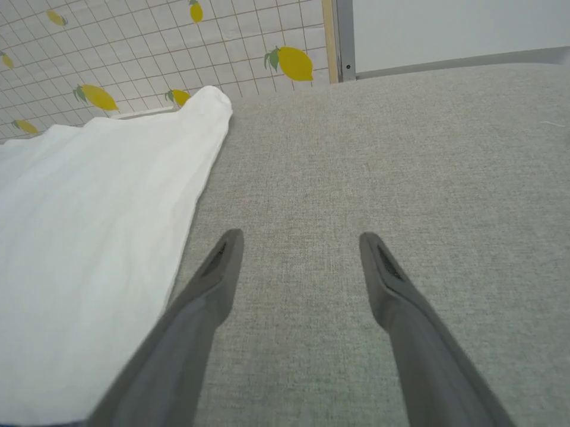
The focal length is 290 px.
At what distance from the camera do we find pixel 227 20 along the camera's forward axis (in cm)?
63.4

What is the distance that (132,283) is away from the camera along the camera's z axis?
154 mm

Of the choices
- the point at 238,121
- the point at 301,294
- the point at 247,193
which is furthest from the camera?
the point at 238,121

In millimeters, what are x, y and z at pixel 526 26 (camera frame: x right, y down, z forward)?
(627, -485, 716)

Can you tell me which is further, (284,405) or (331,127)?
(331,127)

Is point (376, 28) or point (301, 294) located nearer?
point (301, 294)

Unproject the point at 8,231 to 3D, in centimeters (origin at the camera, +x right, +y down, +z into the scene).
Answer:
(-19.7, 1.3, 20.4)

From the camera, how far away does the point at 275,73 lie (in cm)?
71.3

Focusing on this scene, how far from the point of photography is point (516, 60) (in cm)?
77.6

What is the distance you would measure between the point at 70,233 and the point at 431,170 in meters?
0.234

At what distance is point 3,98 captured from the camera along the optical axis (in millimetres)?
846

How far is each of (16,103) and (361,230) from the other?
1.160m

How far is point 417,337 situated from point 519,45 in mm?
1030

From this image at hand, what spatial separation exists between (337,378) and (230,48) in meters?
0.740

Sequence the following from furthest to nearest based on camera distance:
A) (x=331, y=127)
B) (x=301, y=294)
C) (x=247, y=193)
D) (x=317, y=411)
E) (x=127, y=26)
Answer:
1. (x=127, y=26)
2. (x=331, y=127)
3. (x=247, y=193)
4. (x=301, y=294)
5. (x=317, y=411)

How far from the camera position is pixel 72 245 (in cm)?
18.1

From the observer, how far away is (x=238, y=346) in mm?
125

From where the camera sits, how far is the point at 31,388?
12.6 cm

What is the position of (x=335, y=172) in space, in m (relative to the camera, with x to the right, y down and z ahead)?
(0.032, -0.026, 0.189)

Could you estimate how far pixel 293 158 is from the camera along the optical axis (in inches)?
8.08

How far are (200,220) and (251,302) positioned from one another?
6.6 centimetres

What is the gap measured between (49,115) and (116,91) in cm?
27.4

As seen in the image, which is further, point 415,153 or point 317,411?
point 415,153
